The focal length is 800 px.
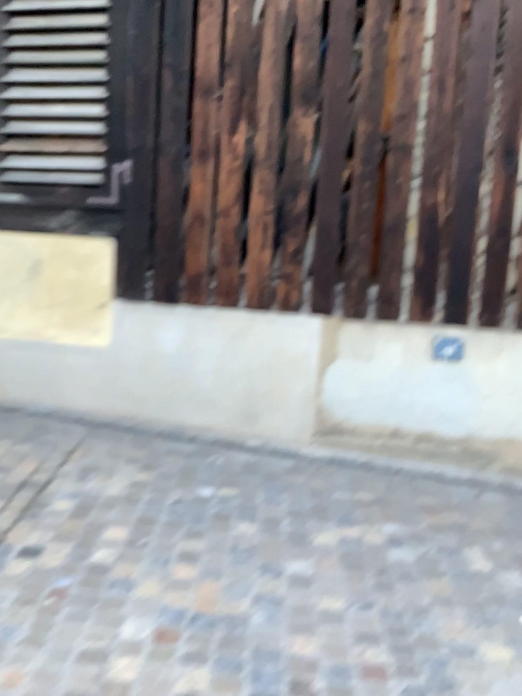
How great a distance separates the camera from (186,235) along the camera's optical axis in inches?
167

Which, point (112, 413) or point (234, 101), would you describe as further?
point (112, 413)

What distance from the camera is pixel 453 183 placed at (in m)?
4.02

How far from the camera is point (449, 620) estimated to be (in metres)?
2.75

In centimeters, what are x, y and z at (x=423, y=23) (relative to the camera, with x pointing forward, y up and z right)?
(392, 162, 82)

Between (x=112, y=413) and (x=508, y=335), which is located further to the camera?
(x=112, y=413)

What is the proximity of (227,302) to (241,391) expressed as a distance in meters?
0.49

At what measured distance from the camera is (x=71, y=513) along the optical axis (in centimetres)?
327

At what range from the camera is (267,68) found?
4.05 m

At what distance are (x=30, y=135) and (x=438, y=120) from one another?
218 cm

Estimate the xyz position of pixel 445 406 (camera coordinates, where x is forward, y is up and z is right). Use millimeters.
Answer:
(4211, -301, 968)

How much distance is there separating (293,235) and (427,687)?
7.93 ft

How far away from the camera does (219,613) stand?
266cm

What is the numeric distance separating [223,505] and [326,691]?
132 cm

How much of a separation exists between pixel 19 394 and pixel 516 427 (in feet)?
8.94

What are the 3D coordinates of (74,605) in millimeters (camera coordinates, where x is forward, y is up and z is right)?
(2608, -826, -597)

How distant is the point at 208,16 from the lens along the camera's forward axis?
13.3ft

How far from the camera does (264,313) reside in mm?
4266

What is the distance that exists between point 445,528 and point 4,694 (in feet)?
6.64

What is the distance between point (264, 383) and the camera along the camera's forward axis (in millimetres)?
4330
